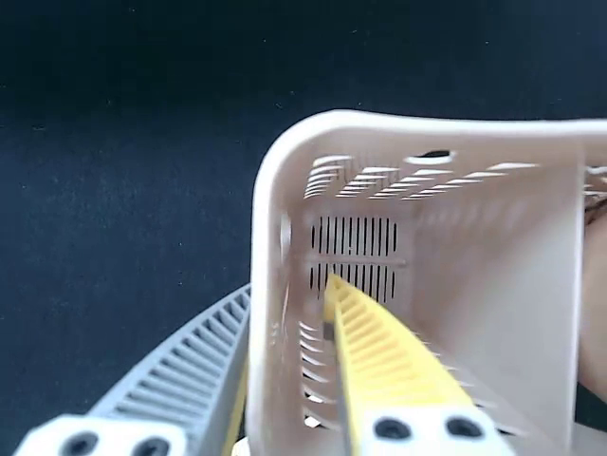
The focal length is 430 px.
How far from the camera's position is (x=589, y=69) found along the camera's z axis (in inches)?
10.56

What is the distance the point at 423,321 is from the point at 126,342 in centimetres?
16.0

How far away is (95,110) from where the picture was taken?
265 millimetres

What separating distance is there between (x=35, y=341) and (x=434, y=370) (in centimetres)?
22.9

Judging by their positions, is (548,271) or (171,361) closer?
(171,361)

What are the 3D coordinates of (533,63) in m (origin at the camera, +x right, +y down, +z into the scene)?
(0.150, -0.099, 0.270)

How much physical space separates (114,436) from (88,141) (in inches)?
8.99

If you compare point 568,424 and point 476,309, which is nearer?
point 568,424

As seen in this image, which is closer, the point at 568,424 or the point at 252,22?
the point at 568,424

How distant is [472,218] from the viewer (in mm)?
183

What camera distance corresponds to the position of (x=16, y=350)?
9.37 inches

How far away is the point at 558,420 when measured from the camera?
0.132 metres

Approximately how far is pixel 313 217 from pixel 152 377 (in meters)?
0.159

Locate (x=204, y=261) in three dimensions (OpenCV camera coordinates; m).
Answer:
(-0.051, 0.023, 0.246)

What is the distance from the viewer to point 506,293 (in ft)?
0.523

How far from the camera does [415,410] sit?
7.7cm

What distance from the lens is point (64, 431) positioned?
0.071m
